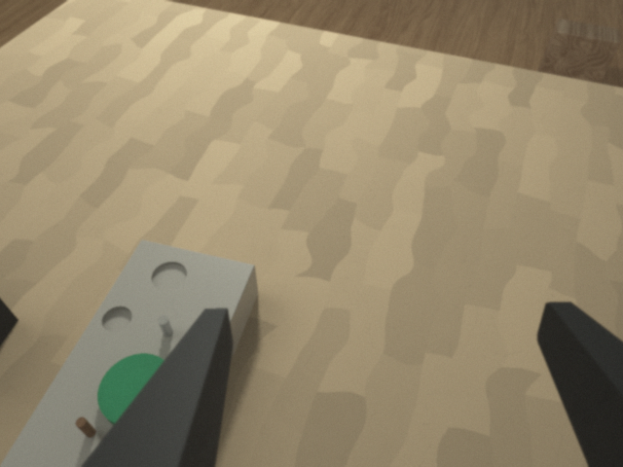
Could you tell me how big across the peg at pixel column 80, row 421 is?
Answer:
6 mm.
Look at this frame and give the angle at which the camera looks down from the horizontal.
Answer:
50°.
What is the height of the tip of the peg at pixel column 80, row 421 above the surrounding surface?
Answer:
18 mm.
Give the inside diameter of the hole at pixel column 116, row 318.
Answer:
21 mm.
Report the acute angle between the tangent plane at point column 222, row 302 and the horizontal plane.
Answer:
0°.
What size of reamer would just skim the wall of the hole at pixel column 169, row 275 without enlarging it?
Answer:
26 mm.
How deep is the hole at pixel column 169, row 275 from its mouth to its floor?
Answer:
4 mm.
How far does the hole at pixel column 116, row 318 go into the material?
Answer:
5 mm.
